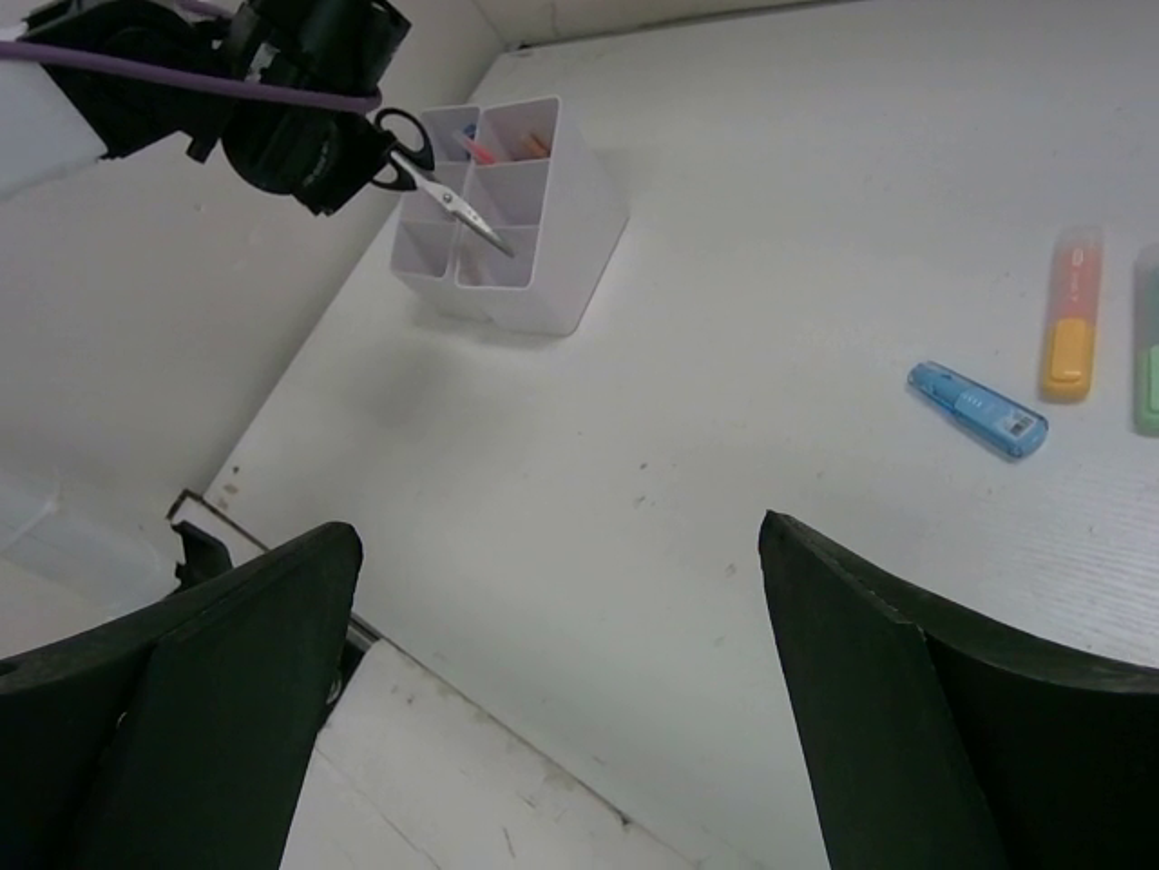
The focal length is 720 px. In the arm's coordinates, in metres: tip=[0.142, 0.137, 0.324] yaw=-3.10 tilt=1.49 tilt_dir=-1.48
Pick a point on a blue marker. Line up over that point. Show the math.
Blue marker: pixel (987, 415)
Spot straight below the gripper: (864, 768)
Error right in the picture ≈ 0.111 m
Error up in the picture ≈ 0.175 m
Picture right, in the arm's axes = (cos(yaw), sin(yaw)) = (cos(-3.10), sin(-3.10)) = (-0.999, -0.042)
Picture up, in the arm's axes = (-sin(yaw), cos(yaw)) = (0.042, -0.999)
Move = error right · picture right + error up · picture up = 0.111 · (-0.999, -0.042) + 0.175 · (0.042, -0.999) = (-0.104, -0.179) m
Goal = tip + move = (0.142, 0.137) + (-0.104, -0.179) = (0.038, -0.042) m
Distance to move = √((-0.104)² + (-0.179)²) = 0.207 m
Already lined up (within 0.02 m)? 0.207 ≥ 0.02, so no
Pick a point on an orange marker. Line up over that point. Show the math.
Orange marker: pixel (1069, 363)
Spot straight below the gripper: (864, 768)
Error right in the picture ≈ 0.159 m
Error up in the picture ≈ 0.192 m
Picture right, in the arm's axes = (cos(yaw), sin(yaw)) = (cos(-3.10), sin(-3.10)) = (-0.999, -0.042)
Picture up, in the arm's axes = (-sin(yaw), cos(yaw)) = (0.042, -0.999)
Move = error right · picture right + error up · picture up = 0.159 · (-0.999, -0.042) + 0.192 · (0.042, -0.999) = (-0.151, -0.198) m
Goal = tip + move = (0.142, 0.137) + (-0.151, -0.198) = (-0.009, -0.061) m
Distance to move = √((-0.151)² + (-0.198)²) = 0.249 m
Already lined up (within 0.02 m)? 0.249 ≥ 0.02, so no
